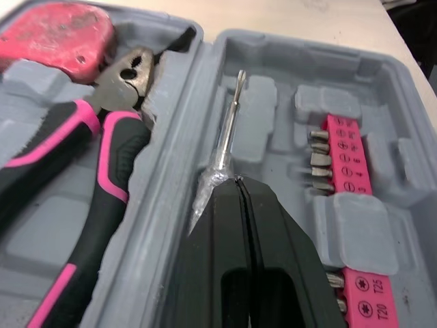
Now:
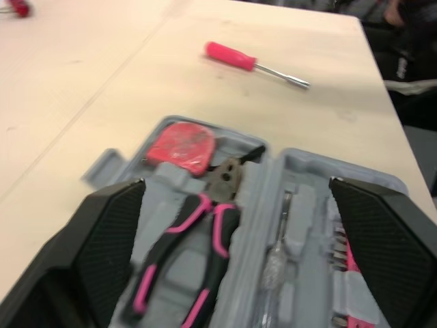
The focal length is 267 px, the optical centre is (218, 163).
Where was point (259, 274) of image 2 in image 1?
[183, 220]
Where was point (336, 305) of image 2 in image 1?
[323, 252]
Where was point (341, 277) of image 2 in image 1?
[326, 204]
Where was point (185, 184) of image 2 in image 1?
[57, 92]
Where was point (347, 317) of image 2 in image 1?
[343, 270]
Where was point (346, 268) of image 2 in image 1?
[333, 190]
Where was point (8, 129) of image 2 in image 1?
out of view
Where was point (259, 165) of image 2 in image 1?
[185, 55]
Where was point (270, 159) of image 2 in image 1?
[202, 45]
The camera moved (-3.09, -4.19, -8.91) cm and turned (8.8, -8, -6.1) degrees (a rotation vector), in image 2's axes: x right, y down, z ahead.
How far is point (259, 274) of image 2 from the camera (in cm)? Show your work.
Same point in image 1: (183, 220)
Lens distortion: small
Without the rotation = (183, 220) rotated by (-8.8, 8, 6.1) degrees = (211, 262)
Shift in x = 211 - 259 = -48 px
Pixels from centre = 211 - 218 = -7 px
Depth = (focal length × move right - pixels from centre × move ahead) / shift = (267 × (-3.09) - (-7) × (-8.91)) / (-48) = (-825.03 - 62.37) / (-48) = -887.4 / (-48) = 18.5 cm
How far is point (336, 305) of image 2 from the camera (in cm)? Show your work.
Same point in image 1: (323, 252)
Lens distortion: small
Without the rotation = (323, 252) rotated by (-8.8, 8, 6.1) degrees = (364, 323)
Shift in x = 364 - 336 = 28 px
Pixels from centre = 364 - 218 = 146 px
Depth = (focal length × move right - pixels from centre × move ahead) / shift = (267 × (-3.09) - 146 × (-8.91)) / 28 = (-825.03 - (-1300.86)) / 28 = 475.83 / 28 = 17.0 cm
